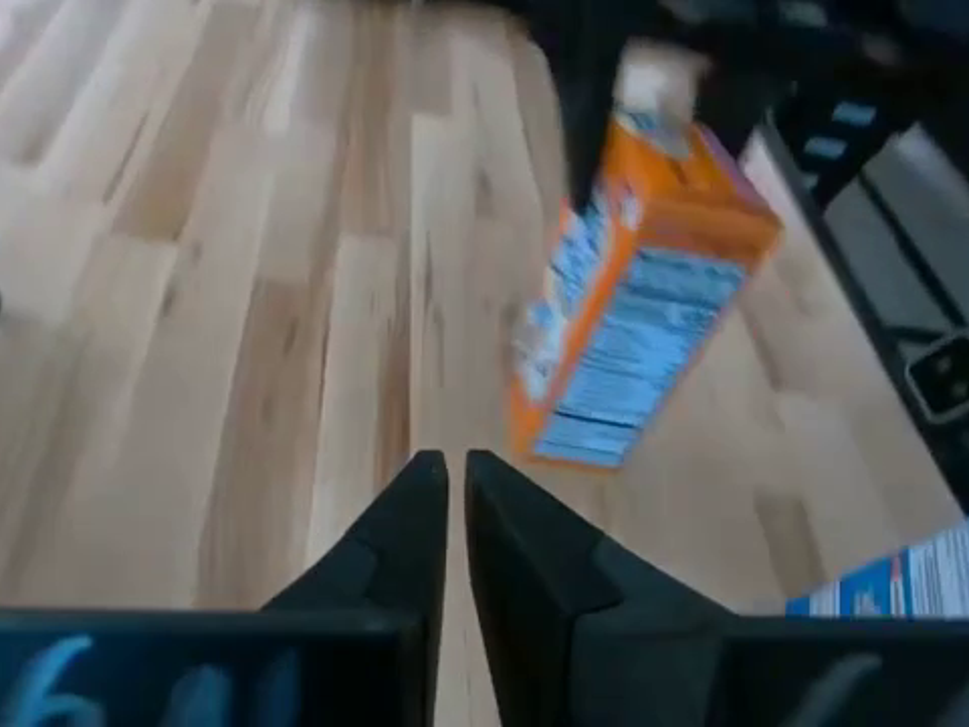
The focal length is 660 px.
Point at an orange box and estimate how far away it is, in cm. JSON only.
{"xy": [655, 255], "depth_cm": 20.1}
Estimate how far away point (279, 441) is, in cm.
30.7
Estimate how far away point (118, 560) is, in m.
0.26
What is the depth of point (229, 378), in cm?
32.2
